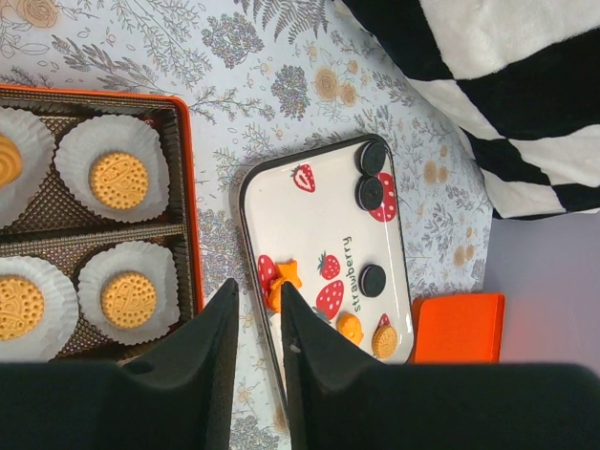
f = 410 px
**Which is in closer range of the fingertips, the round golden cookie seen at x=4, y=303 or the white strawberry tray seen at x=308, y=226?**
the round golden cookie

